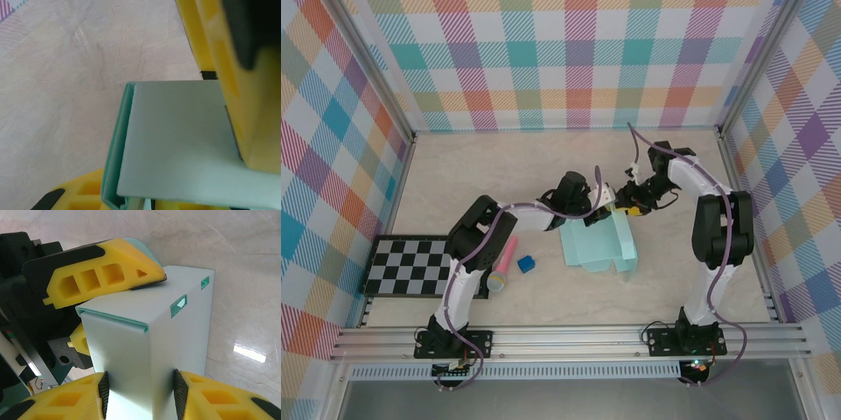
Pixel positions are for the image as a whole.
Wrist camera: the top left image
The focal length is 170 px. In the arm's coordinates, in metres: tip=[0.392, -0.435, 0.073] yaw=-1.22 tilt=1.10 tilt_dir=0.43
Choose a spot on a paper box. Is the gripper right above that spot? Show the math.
Paper box: at (175, 140)
Going straight down, the gripper lands at: (139, 170)
Offset right in the image ≈ 0.018 m
Offset up in the image ≈ -0.006 m (as if seen from straight overhead; perspective puts the point's pixel above the landing spot)
Image right, in the arm's axes = (cos(yaw), sin(yaw)) = (cos(-1.22), sin(-1.22)) = (0.344, -0.939)
Image up, in the arm's axes = (-sin(yaw), cos(yaw)) = (0.939, 0.344)
Move = offset right · image right + offset up · image up = 0.018 · (0.344, -0.939) + (-0.006) · (0.939, 0.344) = (0.001, -0.019) m
New position = tip + move = (0.392, -0.435) + (0.001, -0.019) = (0.393, -0.454) m
Length of the move = √(0.001² + (-0.019)²) = 0.019 m
Lined up (within 0.02 m)? 0.019 < 0.02, so yes
